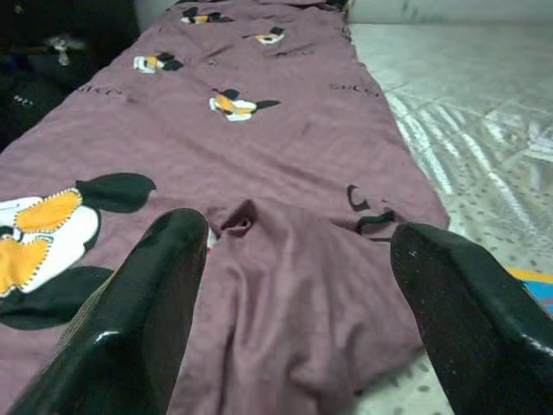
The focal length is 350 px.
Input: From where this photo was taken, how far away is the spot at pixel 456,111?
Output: 0.668 m.
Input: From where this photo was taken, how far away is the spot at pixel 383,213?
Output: 0.374 m.
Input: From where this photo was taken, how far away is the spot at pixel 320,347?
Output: 0.234 m.
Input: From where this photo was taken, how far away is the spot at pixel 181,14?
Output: 1.132 m.
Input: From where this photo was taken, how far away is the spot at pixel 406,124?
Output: 0.621 m.
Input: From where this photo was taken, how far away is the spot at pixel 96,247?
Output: 0.359 m.
